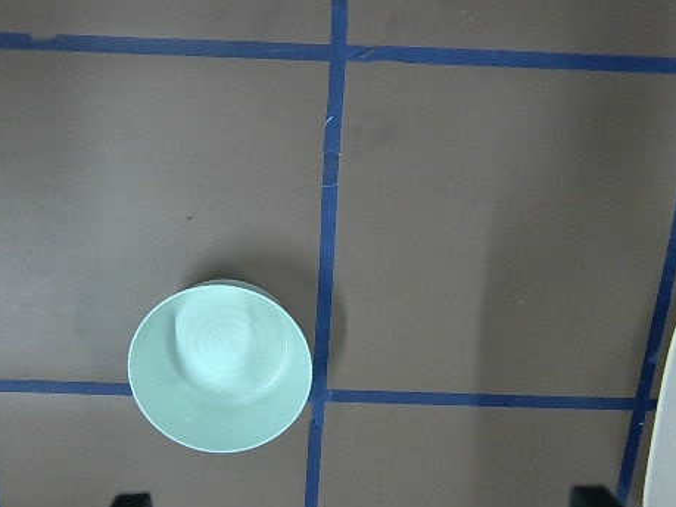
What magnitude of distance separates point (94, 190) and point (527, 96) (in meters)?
0.287

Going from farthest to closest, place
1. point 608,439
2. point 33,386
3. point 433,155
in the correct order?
point 608,439 → point 33,386 → point 433,155

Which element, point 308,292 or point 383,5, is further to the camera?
point 308,292

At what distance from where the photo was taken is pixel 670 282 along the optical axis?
0.485 meters

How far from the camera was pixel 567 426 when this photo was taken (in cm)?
51.5

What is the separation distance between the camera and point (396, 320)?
0.483 metres

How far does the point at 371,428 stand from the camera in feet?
1.664

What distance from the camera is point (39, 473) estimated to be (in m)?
0.506

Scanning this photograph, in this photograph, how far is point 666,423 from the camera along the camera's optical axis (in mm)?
507

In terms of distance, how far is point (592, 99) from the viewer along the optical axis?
1.462 feet

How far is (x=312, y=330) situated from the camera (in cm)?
48.2

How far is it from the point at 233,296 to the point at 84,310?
4.12 inches

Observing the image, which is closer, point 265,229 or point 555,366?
point 265,229

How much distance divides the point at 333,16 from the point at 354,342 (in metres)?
0.219

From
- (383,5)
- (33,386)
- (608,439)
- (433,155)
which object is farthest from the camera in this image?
(608,439)

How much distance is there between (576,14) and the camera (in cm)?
43.0

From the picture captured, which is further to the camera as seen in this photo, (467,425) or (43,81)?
(467,425)

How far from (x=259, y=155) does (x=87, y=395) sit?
0.216 meters

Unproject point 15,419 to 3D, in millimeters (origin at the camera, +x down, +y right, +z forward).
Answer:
(122, -236, 491)

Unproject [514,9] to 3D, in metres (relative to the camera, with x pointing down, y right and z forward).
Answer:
(-0.150, 0.108, 0.427)

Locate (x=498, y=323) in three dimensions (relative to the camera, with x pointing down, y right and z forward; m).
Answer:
(0.049, 0.113, 0.488)

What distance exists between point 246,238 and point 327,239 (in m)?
0.055

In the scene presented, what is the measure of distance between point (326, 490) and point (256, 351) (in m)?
0.127
